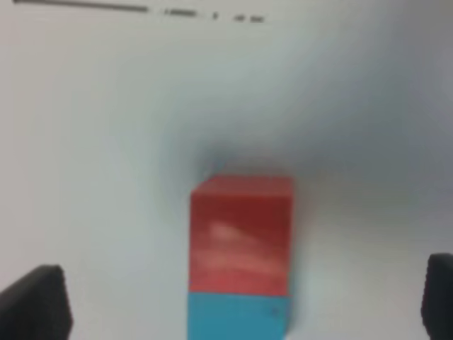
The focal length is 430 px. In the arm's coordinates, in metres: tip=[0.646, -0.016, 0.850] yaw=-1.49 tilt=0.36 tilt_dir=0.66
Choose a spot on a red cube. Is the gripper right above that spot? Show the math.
Red cube: at (252, 209)
Going straight down, the gripper lands at: (263, 217)
Offset right in the picture ~ 0.000 m
Offset up in the picture ~ 0.012 m
Picture right, in the arm's axes = (cos(yaw), sin(yaw)) = (cos(-1.49), sin(-1.49)) = (0.081, -0.997)
Picture up, in the arm's axes = (-sin(yaw), cos(yaw)) = (0.997, 0.081)
Move = offset right * picture right + offset up * picture up = 0.000 * (0.081, -0.997) + 0.012 * (0.997, 0.081) = (0.012, 0.001) m
Target = tip + move = (0.646, -0.016) + (0.012, 0.001) = (0.658, -0.015) m
Distance to move = sqrt(0.012**2 + 0.001**2) = 0.012 m
Lined up (within 0.02 m)? 0.012 < 0.02, so yes
